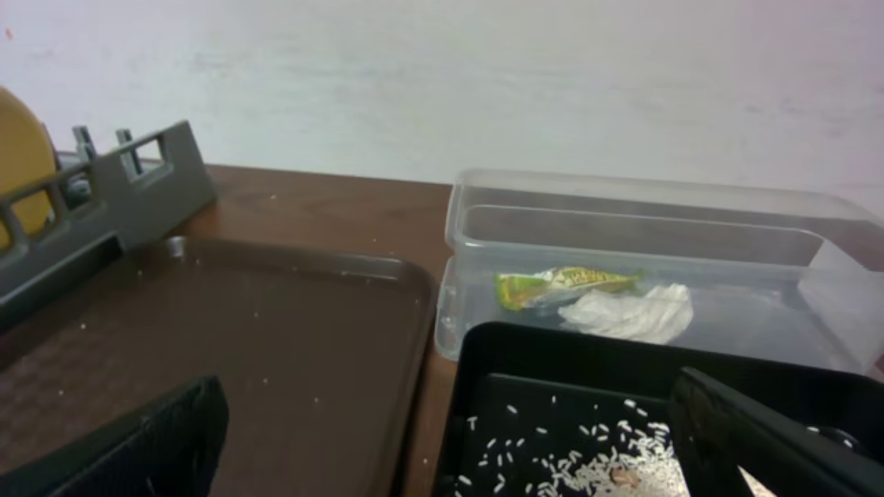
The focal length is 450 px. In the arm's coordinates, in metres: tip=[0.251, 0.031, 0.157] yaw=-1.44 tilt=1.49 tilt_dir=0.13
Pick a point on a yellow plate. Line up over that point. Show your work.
Yellow plate: pixel (25, 147)
Going straight down, the gripper lands: below the picture
Error right in the picture ~ -0.315 m
Error up in the picture ~ 0.263 m
Picture right, in the arm's axes = (cos(yaw), sin(yaw)) = (cos(-1.44), sin(-1.44)) = (0.130, -0.991)
Picture up, in the arm's axes = (-sin(yaw), cos(yaw)) = (0.991, 0.130)
Move = error right * picture right + error up * picture up = -0.315 * (0.130, -0.991) + 0.263 * (0.991, 0.130) = (0.220, 0.346) m
Target = tip + move = (0.251, 0.031) + (0.220, 0.346) = (0.471, 0.377) m
Length of the move = sqrt(0.220**2 + 0.346**2) = 0.410 m
Already lined up (within 0.02 m)? 0.410 >= 0.02, so no
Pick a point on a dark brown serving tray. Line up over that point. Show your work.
Dark brown serving tray: pixel (296, 322)
Going straight down, the gripper lands: below the picture
Error right in the picture ~ -0.115 m
Error up in the picture ~ 0.220 m
Picture right, in the arm's axes = (cos(yaw), sin(yaw)) = (cos(-1.44), sin(-1.44)) = (0.130, -0.991)
Picture up, in the arm's axes = (-sin(yaw), cos(yaw)) = (0.991, 0.130)
Move = error right * picture right + error up * picture up = -0.115 * (0.130, -0.991) + 0.220 * (0.991, 0.130) = (0.203, 0.143) m
Target = tip + move = (0.251, 0.031) + (0.203, 0.143) = (0.454, 0.174) m
Length of the move = sqrt(0.203**2 + 0.143**2) = 0.248 m
Already lined up (within 0.02 m)? 0.248 >= 0.02, so no
